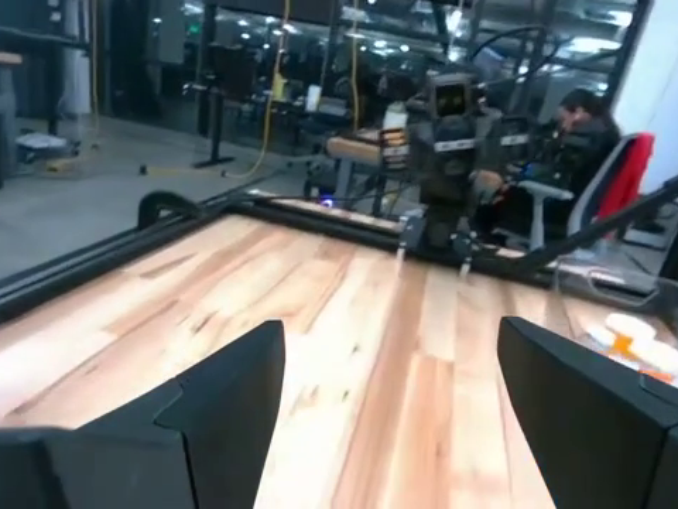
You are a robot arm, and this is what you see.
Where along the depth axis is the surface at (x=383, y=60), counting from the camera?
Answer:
3867 millimetres
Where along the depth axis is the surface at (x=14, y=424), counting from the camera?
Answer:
310 millimetres
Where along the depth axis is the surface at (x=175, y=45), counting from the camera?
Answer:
4345 millimetres
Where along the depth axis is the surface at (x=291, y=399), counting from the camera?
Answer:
383 millimetres
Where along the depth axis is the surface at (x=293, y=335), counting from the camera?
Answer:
478 millimetres
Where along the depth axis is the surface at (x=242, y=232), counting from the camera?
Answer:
747 millimetres
